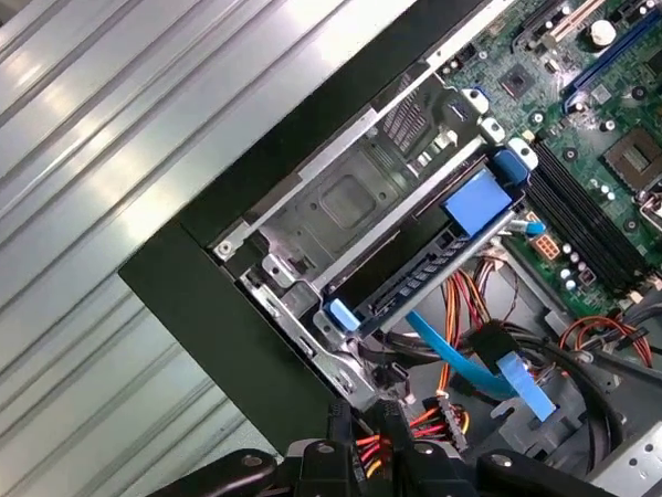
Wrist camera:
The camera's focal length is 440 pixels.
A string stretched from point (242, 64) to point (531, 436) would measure 36.4cm.
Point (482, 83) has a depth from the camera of 34.5cm.
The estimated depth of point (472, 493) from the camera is 8.9cm.
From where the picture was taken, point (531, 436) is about 30.2cm away.
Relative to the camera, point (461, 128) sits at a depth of 23.0cm.
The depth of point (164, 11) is 36.8cm.
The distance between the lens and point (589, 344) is 33.1cm.
